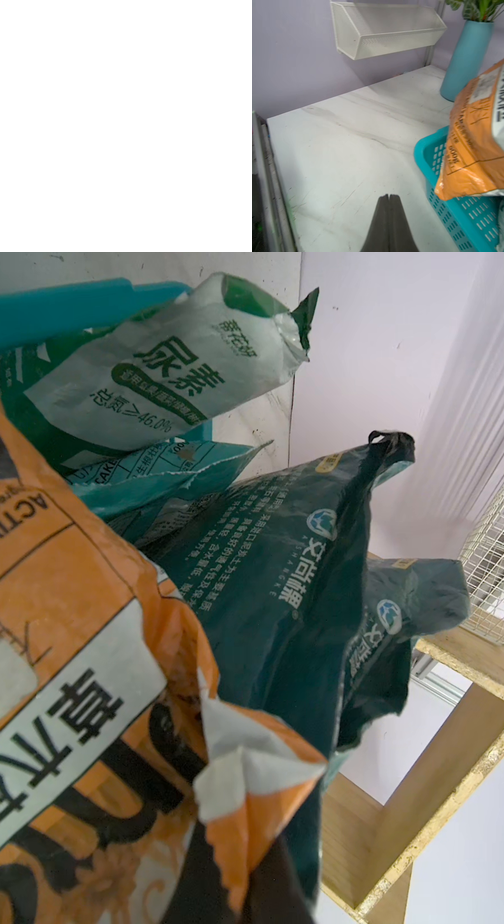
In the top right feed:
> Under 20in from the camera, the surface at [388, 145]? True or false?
true
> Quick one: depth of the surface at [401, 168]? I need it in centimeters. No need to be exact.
roughly 29cm
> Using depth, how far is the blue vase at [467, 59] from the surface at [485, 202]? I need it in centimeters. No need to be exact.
roughly 34cm
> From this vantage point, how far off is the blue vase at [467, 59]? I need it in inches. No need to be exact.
roughly 15in
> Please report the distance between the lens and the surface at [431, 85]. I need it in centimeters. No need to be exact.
roughly 55cm
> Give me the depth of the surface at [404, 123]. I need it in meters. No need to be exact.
roughly 0.39m
